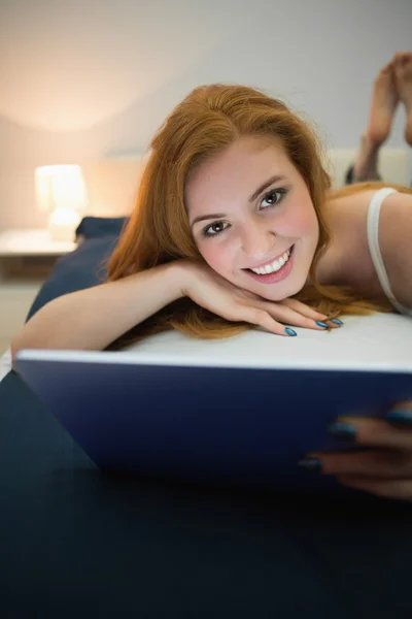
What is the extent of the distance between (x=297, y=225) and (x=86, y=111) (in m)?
2.16

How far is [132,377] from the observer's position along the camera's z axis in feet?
1.67

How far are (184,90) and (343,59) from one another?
0.79 meters

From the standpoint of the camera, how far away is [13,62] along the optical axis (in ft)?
8.94

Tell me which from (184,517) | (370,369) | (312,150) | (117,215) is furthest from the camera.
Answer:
(117,215)

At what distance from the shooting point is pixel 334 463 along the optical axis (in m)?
0.60

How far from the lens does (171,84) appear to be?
2.61m

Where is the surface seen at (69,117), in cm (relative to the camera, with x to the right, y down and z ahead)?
(-72, -101, 275)

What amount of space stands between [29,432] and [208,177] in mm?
547

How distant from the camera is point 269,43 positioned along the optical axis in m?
2.57

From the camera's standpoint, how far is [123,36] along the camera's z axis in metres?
2.57

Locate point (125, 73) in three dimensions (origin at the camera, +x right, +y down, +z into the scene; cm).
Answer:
(-40, -118, 261)

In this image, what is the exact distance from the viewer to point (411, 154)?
2625 mm

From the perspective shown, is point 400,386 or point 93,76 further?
point 93,76

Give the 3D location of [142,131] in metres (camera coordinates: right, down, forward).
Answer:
(-0.33, -0.92, 2.69)

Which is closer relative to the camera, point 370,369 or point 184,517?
point 370,369

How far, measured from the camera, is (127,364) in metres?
0.48

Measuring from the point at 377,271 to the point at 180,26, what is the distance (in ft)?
6.67

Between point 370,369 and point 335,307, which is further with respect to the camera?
point 335,307

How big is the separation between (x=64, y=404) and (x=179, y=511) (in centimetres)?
21

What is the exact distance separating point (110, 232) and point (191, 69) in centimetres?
105

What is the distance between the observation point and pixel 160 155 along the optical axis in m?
0.92

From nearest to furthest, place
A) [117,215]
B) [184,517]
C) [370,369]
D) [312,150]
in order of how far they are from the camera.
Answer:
[370,369] < [184,517] < [312,150] < [117,215]
